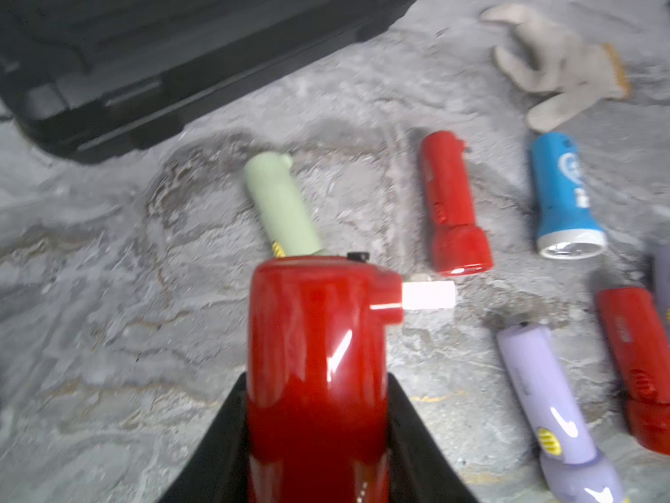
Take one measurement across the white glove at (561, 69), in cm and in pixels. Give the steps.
Real span ≈ 12.4 cm
Edges: (536, 11), (580, 112)
Span in pixels = √((580 − 536)² + (112 − 11)²) = 110 px
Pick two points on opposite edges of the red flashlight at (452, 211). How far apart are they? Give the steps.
Real span ≈ 12.1 cm
Edges: (436, 132), (465, 274)
Span in pixels = √((465 − 436)² + (274 − 132)²) = 145 px
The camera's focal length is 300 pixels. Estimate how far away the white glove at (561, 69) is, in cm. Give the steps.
Distance from the camera = focal length × real span ÷ span in pixels = 300 × 12.4 ÷ 110 = 33.8 cm
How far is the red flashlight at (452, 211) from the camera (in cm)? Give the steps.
Distance from the camera = focal length × real span ÷ span in pixels = 300 × 12.1 ÷ 145 = 25.0 cm
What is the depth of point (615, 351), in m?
0.27
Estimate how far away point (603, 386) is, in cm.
26.8
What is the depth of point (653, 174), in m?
0.34
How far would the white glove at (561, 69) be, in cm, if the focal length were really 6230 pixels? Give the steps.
Distance from the camera = focal length × real span ÷ span in pixels = 6230 × 12.4 ÷ 110 = 702.3 cm
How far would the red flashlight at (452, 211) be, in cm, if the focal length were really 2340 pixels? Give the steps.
Distance from the camera = focal length × real span ÷ span in pixels = 2340 × 12.1 ÷ 145 = 195.3 cm
